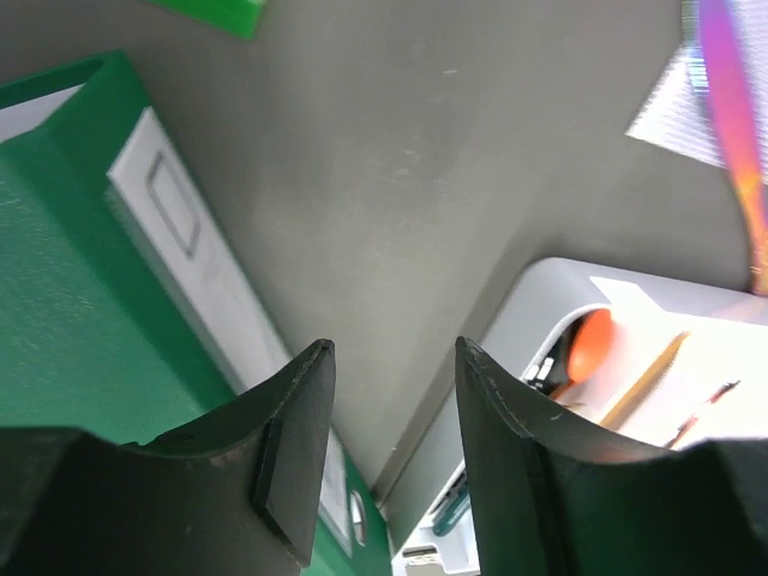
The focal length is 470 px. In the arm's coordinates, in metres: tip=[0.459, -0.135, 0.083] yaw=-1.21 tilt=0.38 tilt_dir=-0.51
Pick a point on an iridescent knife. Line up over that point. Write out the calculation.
Iridescent knife: pixel (715, 63)
Where the gripper would land: (351, 251)
Offset right in the image ≈ 0.148 m
Offset up in the image ≈ 0.066 m
Image right, in the arm's axes = (cos(yaw), sin(yaw)) = (cos(-1.21), sin(-1.21)) = (0.353, -0.936)
Image up, in the arm's axes = (-sin(yaw), cos(yaw)) = (0.936, 0.353)
Move = offset right × image right + offset up × image up = 0.148 × (0.353, -0.936) + 0.066 × (0.936, 0.353) = (0.114, -0.115) m
Target = tip + move = (0.459, -0.135) + (0.114, -0.115) = (0.573, -0.250) m
Length of the move = √(0.114² + (-0.115)²) = 0.162 m
Lined up to begin with (within 0.02 m)? 0.162 ≥ 0.02, so no
